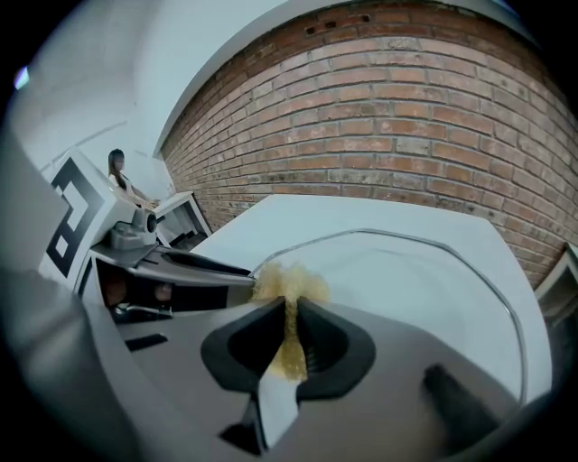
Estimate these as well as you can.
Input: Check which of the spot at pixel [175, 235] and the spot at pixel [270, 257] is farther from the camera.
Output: spot at pixel [175, 235]
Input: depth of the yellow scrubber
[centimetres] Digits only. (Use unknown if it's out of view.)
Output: 11.8
